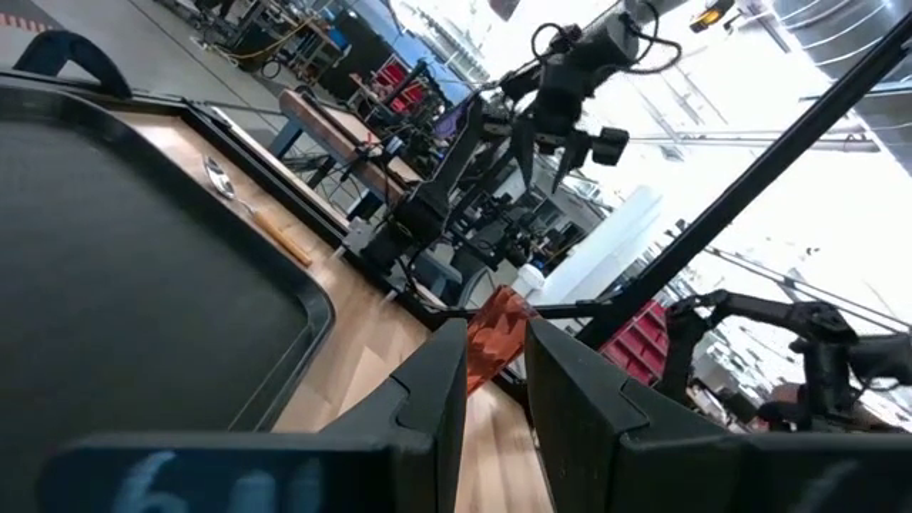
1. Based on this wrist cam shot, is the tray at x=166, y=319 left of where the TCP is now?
yes
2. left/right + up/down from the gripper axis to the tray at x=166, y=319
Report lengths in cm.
left: 23.6 cm / down: 10.7 cm
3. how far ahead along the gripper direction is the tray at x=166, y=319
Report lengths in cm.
about 21.7 cm
